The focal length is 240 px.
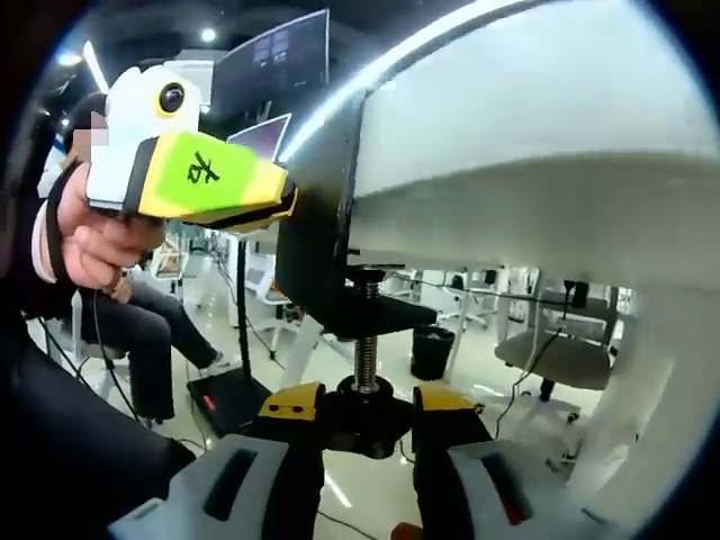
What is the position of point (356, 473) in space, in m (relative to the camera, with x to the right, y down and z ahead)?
(-0.045, 0.669, 0.574)

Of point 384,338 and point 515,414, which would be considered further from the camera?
point 384,338

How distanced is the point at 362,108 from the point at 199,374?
4.583 feet

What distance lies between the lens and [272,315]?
1.645m

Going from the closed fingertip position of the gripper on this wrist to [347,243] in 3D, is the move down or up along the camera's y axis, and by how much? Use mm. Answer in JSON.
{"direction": "up", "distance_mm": 61}

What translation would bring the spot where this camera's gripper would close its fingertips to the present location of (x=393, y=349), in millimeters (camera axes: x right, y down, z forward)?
(167, 544, 1617)

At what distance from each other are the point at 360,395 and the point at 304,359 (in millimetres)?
631

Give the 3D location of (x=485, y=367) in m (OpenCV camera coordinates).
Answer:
(0.807, 0.674, 1.425)

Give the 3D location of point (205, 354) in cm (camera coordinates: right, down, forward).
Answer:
(-83.4, 42.7, 94.0)

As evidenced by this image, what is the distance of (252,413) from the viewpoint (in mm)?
713

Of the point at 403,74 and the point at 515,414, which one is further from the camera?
the point at 515,414

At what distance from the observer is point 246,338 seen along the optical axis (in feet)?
2.741

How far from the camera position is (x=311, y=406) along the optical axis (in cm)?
8.0

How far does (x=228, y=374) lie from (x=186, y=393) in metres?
0.262

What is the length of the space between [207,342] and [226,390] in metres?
0.338

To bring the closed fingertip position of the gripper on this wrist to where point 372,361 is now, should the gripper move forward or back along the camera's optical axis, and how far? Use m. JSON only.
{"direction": "back", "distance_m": 0.040}

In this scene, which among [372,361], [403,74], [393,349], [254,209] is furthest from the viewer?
[393,349]

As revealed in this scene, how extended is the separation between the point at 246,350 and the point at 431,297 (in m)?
2.610

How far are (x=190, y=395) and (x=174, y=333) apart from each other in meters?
0.285

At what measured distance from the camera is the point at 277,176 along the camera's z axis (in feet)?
0.186

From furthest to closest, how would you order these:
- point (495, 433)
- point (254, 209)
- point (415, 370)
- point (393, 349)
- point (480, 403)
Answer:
1. point (393, 349)
2. point (415, 370)
3. point (480, 403)
4. point (495, 433)
5. point (254, 209)

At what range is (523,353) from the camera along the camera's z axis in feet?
2.309

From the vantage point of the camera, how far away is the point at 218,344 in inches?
53.36

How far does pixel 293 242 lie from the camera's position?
6.6 centimetres

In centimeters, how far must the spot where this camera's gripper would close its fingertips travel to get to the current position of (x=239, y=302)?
85.0

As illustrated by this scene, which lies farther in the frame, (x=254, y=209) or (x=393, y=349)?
(x=393, y=349)

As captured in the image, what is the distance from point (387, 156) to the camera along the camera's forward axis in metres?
0.036
